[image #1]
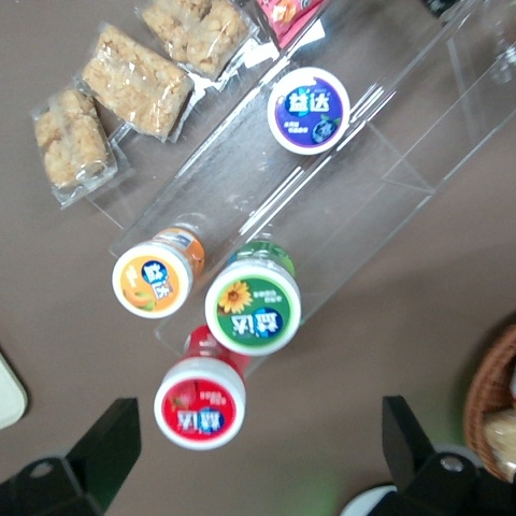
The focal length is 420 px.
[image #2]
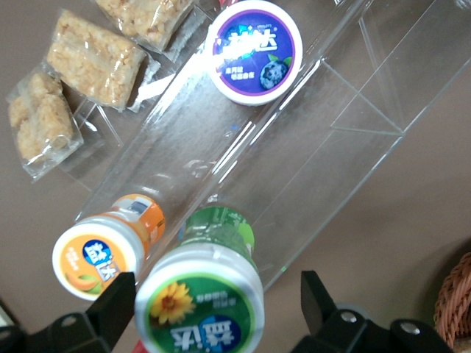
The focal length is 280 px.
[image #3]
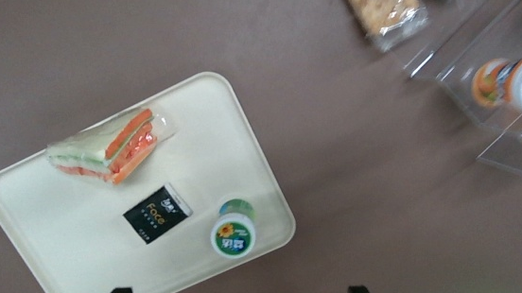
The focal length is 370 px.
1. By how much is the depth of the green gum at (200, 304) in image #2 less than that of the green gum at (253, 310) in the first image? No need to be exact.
122 mm.
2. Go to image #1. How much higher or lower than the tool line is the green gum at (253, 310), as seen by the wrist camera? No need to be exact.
13 mm up.
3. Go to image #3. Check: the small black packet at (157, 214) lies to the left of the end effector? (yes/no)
Yes.
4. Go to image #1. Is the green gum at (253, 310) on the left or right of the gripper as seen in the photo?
Left.
